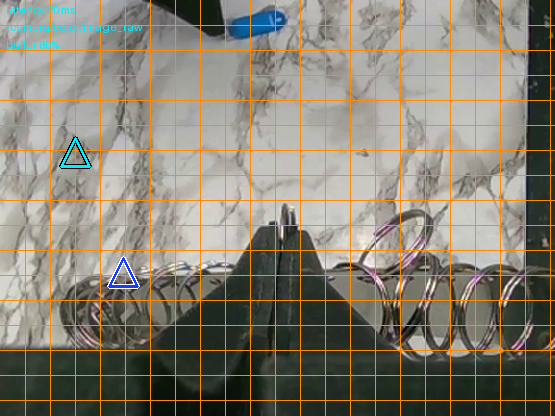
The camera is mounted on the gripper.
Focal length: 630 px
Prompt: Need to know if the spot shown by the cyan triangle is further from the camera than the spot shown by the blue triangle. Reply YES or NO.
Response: YES

